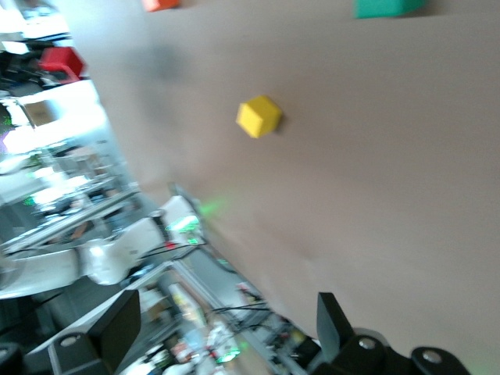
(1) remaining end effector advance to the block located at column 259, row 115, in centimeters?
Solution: 38.0 centimeters
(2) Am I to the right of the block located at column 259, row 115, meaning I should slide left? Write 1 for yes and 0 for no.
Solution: 0
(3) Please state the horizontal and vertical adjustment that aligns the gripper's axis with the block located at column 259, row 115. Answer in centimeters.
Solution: 2.8 centimeters right / 14.4 centimeters up
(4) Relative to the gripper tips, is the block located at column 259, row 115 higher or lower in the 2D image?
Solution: higher
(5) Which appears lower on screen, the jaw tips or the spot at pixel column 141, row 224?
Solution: the jaw tips
